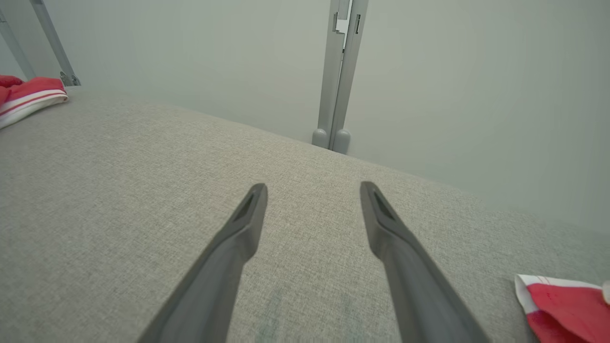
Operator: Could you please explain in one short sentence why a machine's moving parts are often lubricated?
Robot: Lubrication reduces friction and wear between the moving parts.
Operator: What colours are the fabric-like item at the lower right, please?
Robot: Red and white
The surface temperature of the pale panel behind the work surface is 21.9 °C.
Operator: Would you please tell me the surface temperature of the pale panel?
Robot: 21.9 °C
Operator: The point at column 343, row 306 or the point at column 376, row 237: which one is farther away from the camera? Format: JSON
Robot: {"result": "point at column 343, row 306"}
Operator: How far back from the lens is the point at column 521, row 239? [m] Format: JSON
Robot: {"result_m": 0.214}
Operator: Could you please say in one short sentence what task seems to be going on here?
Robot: A gripper seems to be about to handle red and white cloth items on a flat surface.
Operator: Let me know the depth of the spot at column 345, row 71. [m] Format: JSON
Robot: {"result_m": 0.525}
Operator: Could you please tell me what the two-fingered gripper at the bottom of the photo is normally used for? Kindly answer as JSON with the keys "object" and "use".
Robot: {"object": "two-fingered gripper", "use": "grasping and holding objects"}
